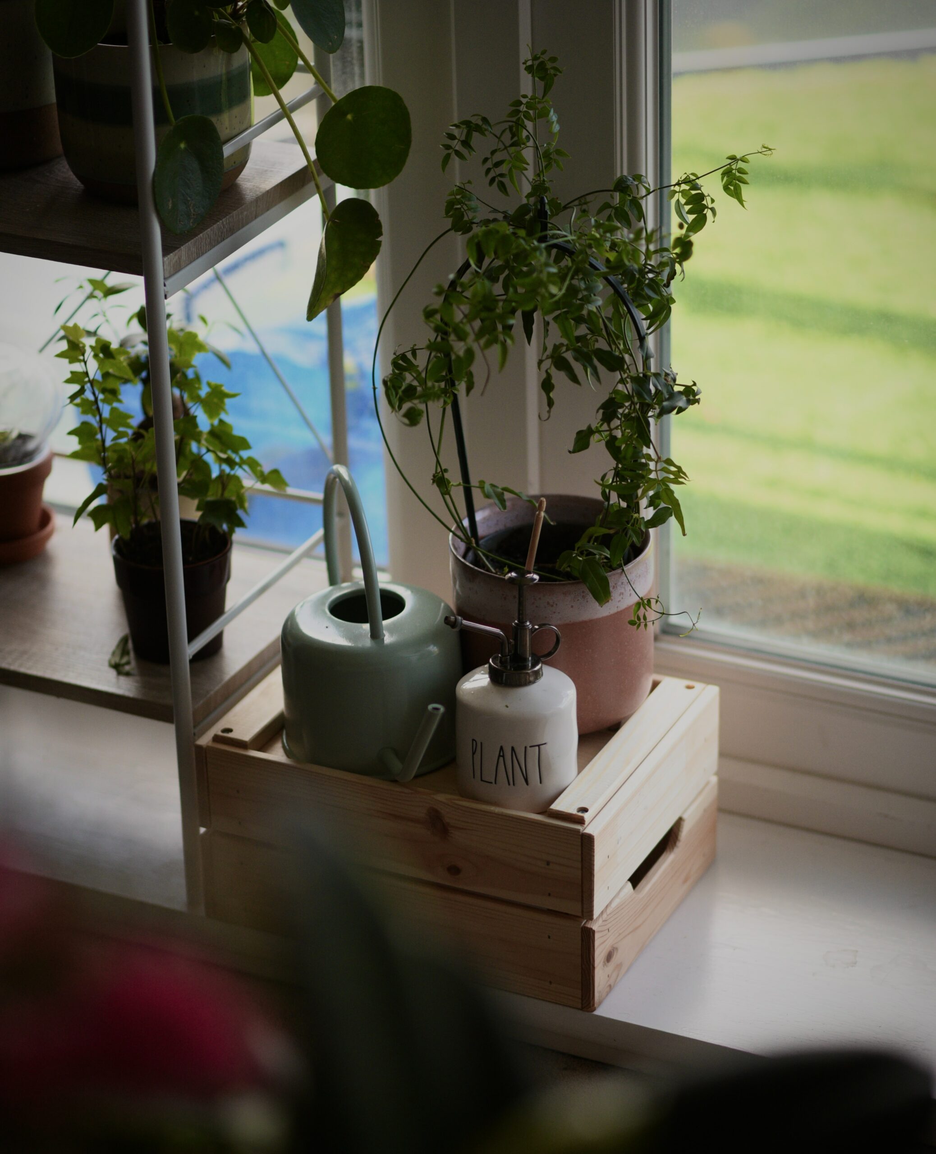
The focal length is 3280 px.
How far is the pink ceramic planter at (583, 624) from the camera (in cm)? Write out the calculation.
Edges: (580, 496), (580, 734)
Real span ≈ 17.5 cm
Span in pixels = 734 − 496 = 238 px
Distance from the camera = focal length × real span / span in pixels = 3280 × 17.5 / 238 = 241.2 cm
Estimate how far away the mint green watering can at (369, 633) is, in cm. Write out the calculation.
Edges: (340, 464), (314, 765)
Real span ≈ 22.0 cm
Span in pixels = √((340 − 314)² + (765 − 464)²) = 302 px
Distance from the camera = focal length × real span / span in pixels = 3280 × 22.0 / 302 = 238.9 cm
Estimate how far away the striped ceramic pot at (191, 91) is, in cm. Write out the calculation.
Edges: (58, 119), (253, 119)
Real span ≈ 13.7 cm
Span in pixels = 253 − 58 = 195 px
Distance from the camera = focal length × real span / span in pixels = 3280 × 13.7 / 195 = 230.4 cm
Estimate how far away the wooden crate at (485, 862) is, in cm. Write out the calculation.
Edges: (204, 836), (717, 843)
Real span ≈ 37.7 cm
Span in pixels = √((717 − 204)² + (843 − 836)²) = 513 px
Distance from the camera = focal length × real span / span in pixels = 3280 × 37.7 / 513 = 241.0 cm
